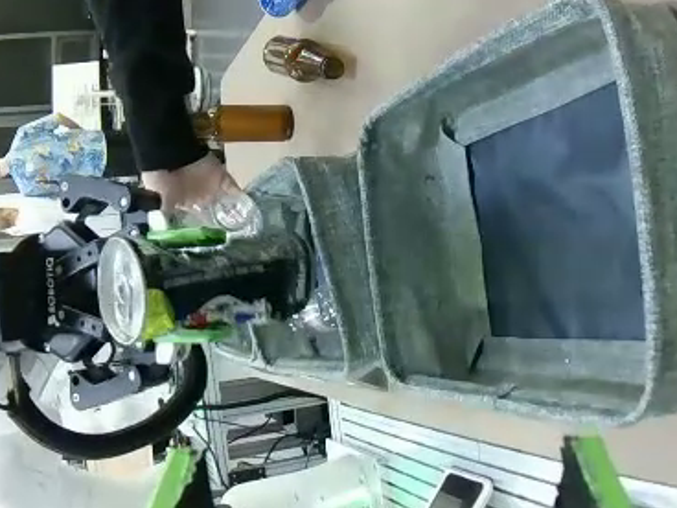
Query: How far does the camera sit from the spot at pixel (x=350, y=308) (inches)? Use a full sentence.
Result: The estimated depth of the spot at pixel (x=350, y=308) from the camera is 24.2 inches.
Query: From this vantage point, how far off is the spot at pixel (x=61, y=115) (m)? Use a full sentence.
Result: The distance between the lens and the spot at pixel (x=61, y=115) is 4.543 metres.
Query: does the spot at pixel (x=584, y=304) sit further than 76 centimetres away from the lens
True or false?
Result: False.
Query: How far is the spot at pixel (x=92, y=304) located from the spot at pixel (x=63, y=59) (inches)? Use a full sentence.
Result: Taking depth into account, the spot at pixel (x=92, y=304) and the spot at pixel (x=63, y=59) are 240.7 inches apart.
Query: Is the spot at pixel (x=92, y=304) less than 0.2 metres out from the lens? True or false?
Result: False.
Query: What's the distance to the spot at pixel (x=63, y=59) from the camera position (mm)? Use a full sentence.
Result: The distance between the lens and the spot at pixel (x=63, y=59) is 5669 millimetres.
